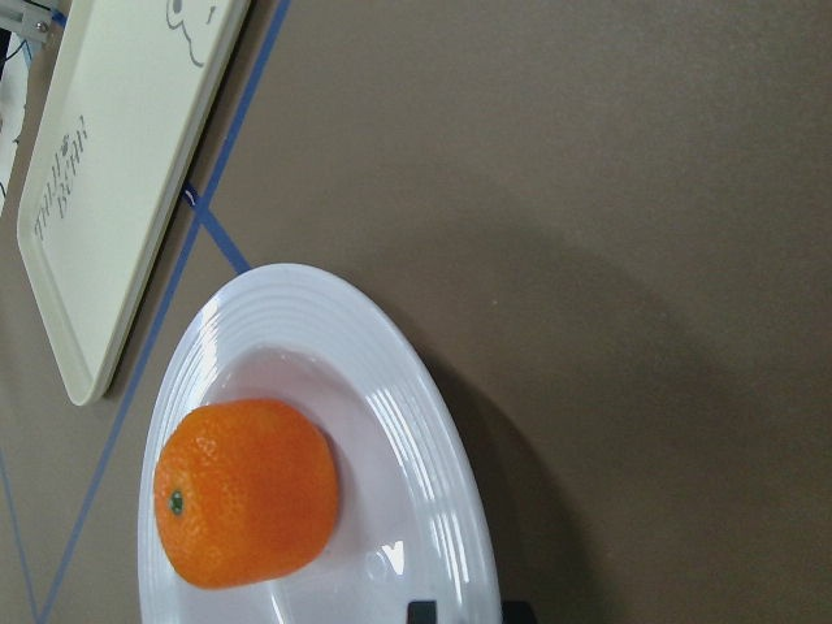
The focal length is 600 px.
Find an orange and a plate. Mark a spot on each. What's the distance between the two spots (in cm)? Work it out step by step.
Orange: at (243, 480), depth ≈ 19.2 cm
Plate: at (287, 332), depth ≈ 21.0 cm
Gap in the image plane ≈ 4.8 cm
Depth gap = 21.0 - 19.2 = 1.8 cm
Distance = sqrt(gap in the image plane^2 + depth gap^2) = sqrt(4.8^2 + 1.8^2) = 5.1 cm
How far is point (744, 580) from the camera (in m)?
0.144
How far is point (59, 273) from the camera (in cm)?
50.0
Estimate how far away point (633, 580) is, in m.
0.163
